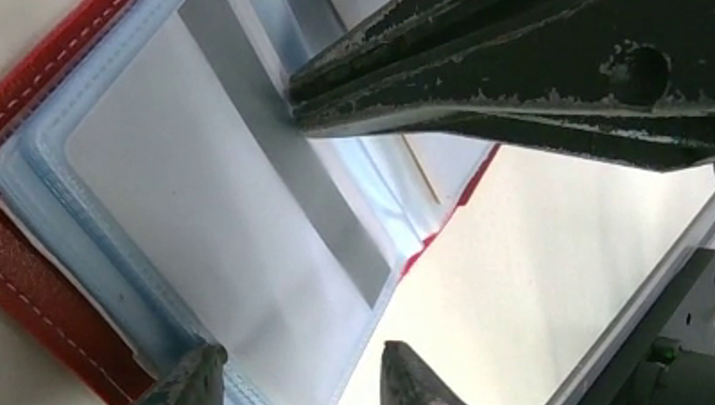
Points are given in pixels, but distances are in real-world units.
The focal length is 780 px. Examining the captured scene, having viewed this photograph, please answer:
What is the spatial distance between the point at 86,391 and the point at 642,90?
10.3cm

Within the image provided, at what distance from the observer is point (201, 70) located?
0.470 feet

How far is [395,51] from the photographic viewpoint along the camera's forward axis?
13.7cm

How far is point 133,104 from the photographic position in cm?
13.1

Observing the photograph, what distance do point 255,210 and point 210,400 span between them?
43 mm

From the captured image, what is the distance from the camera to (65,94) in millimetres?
121

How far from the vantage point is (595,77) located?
106 mm

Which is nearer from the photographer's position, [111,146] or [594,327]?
[111,146]

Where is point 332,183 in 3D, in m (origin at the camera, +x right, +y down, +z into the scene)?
(-0.006, -0.004, 0.173)

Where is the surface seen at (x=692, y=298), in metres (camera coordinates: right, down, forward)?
(0.156, 0.045, 0.369)

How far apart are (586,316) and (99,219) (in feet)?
0.736

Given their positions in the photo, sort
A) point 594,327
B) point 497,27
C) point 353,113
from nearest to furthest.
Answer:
point 497,27
point 353,113
point 594,327

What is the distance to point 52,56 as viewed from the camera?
0.411 ft

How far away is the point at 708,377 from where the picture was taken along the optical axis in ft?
1.026

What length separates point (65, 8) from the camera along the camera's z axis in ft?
0.422

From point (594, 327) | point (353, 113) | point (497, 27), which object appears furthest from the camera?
point (594, 327)

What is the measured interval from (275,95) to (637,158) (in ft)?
0.236

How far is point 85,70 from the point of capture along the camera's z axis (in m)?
0.124

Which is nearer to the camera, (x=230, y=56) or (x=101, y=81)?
(x=101, y=81)

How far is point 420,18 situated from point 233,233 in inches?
2.10

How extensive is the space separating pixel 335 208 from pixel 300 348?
3.2cm

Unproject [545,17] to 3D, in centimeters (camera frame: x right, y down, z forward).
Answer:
(2.7, -2.6, 11.5)

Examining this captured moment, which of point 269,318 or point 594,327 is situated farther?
point 594,327
